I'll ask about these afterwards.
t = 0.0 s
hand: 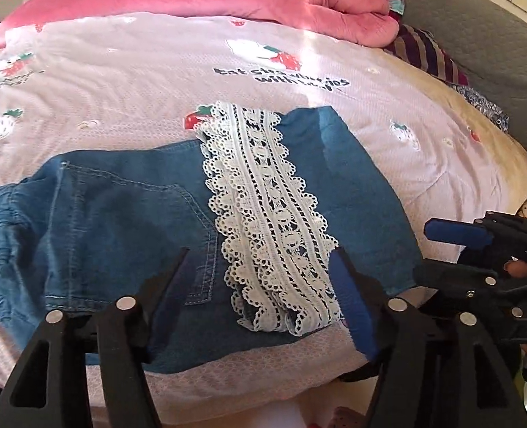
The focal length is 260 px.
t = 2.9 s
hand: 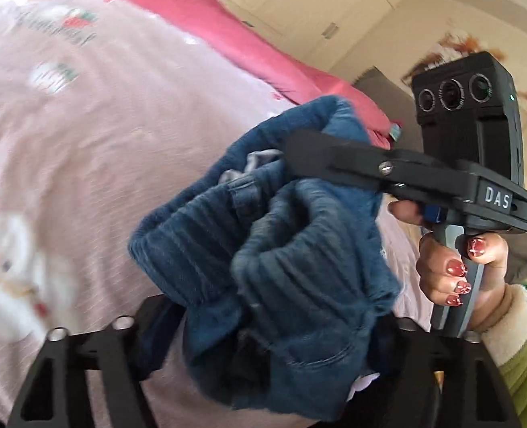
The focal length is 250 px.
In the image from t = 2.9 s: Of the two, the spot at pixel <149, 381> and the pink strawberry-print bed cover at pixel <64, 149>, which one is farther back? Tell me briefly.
The pink strawberry-print bed cover at pixel <64, 149> is deeper.
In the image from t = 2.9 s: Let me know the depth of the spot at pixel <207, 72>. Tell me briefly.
Roughly 45.8 centimetres.
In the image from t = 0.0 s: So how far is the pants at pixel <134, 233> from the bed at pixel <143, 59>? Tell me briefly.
Looks like 35.2 centimetres.
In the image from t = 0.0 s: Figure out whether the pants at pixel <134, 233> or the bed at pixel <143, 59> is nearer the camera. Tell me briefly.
Closer: the pants
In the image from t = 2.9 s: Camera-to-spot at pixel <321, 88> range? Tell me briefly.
The spot at pixel <321, 88> sits about 110.9 centimetres away.
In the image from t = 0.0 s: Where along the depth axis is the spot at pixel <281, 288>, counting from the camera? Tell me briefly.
Around 16.3 centimetres.
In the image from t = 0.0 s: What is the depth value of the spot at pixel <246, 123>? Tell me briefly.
22.4 centimetres or so.
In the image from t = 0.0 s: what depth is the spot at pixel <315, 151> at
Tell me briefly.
Maybe 25.0 centimetres.
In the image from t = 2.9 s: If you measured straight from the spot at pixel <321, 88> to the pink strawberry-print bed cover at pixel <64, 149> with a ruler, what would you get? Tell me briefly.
Just about 120.8 centimetres.
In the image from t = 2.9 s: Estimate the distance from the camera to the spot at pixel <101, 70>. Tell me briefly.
Roughly 23.7 centimetres from the viewpoint.
